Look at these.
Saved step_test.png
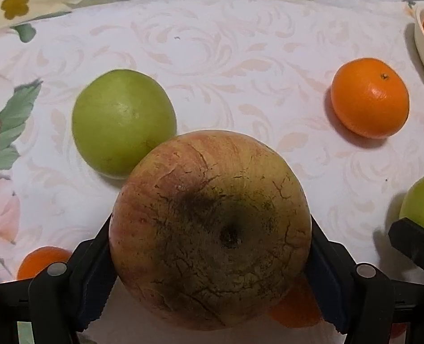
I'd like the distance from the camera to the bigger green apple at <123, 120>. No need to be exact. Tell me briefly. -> Its depth is about 109 millimetres.
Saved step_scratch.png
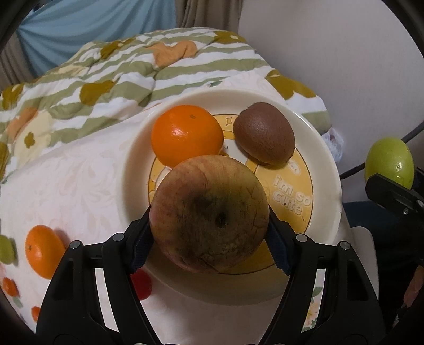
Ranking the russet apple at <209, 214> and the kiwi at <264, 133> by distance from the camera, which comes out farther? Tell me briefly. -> I think the kiwi.
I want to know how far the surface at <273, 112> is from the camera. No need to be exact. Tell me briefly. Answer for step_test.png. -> 173 millimetres, roughly.
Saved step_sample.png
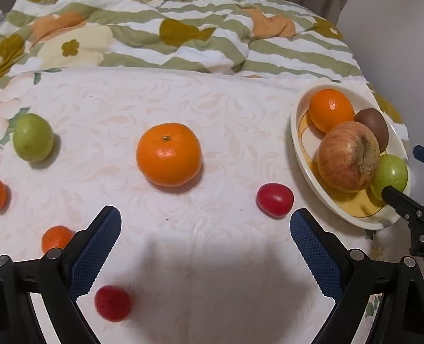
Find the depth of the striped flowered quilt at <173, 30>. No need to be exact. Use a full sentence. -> The camera is 534 millimetres from the striped flowered quilt at <173, 30>.
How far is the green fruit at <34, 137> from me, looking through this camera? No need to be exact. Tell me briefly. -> The depth is 158 millimetres.
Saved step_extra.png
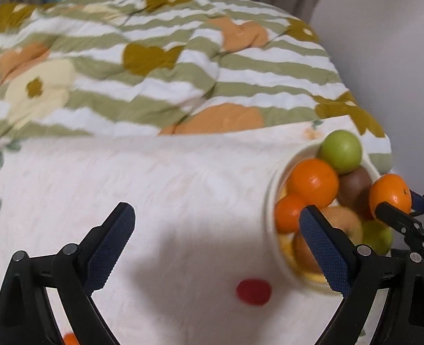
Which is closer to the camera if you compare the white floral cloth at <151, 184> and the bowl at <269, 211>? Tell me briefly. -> Looks like the bowl.
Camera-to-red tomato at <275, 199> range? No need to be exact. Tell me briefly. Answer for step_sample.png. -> Approximately 185 millimetres.
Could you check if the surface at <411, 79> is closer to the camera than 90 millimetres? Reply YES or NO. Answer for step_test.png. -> NO
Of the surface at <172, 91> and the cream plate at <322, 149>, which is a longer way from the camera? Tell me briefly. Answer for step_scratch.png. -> the surface at <172, 91>
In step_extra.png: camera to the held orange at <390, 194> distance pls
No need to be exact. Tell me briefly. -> I'd estimate 154 millimetres.
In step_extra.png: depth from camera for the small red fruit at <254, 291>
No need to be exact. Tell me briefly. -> Depth: 177 millimetres.
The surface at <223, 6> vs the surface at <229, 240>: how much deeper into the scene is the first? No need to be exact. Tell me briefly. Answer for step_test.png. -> Around 129 millimetres, I think.
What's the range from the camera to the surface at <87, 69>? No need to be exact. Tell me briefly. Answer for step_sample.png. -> 257 millimetres.
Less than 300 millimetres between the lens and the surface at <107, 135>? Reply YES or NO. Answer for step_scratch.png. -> YES
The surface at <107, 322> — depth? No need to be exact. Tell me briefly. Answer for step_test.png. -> Estimated at 120 millimetres.
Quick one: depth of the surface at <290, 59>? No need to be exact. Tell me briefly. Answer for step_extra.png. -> Estimated at 629 millimetres.
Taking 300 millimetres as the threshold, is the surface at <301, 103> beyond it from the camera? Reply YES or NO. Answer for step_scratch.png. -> YES
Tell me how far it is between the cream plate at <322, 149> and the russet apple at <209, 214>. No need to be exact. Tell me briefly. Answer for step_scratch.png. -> Straight line: 140 millimetres.
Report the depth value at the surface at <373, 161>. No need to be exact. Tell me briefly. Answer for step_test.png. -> Looks like 172 millimetres.
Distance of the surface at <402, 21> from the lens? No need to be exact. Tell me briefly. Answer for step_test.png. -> Approximately 255 millimetres.
